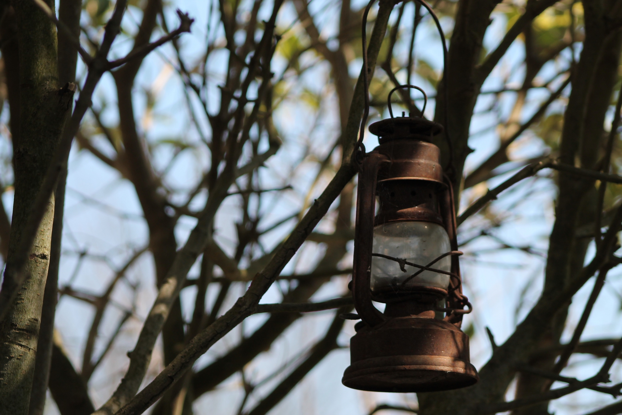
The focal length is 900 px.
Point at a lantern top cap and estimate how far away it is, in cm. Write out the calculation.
Pixel: (405, 128)
Edge pixels: (369, 128), (442, 128)
Size in the image = 442 - 369 = 73 px
Physical size: about 6.2 cm
Depth = focal length * physical size / size in the image = 900 * 6.2 / 73 = 76.4 cm
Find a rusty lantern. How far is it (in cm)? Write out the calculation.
Pixel: (406, 267)
Edge pixels: (403, 85), (411, 389)
Size in the image = sqrt((411 - 403)^2 + (389 - 85)^2) = 304 px
Physical size: about 25.0 cm
Depth = focal length * physical size / size in the image = 900 * 25.0 / 304 = 74.0 cm
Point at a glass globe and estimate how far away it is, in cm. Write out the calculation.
Pixel: (411, 251)
Edge pixels: (371, 270), (448, 241)
Size in the image = sqrt((448 - 371)^2 + (270 - 241)^2) = 82 px
Physical size: about 6.8 cm
Depth = focal length * physical size / size in the image = 900 * 6.8 / 82 = 74.6 cm
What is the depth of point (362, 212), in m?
0.694
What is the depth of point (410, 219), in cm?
74.9
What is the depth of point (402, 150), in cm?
75.3
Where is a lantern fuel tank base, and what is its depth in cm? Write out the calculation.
Pixel: (410, 357)
Edge pixels: (351, 359), (468, 355)
Size in the image = sqrt((468 - 351)^2 + (359 - 355)^2) = 117 px
Physical size: about 9.1 cm
Depth = focal length * physical size / size in the image = 900 * 9.1 / 117 = 70.0 cm
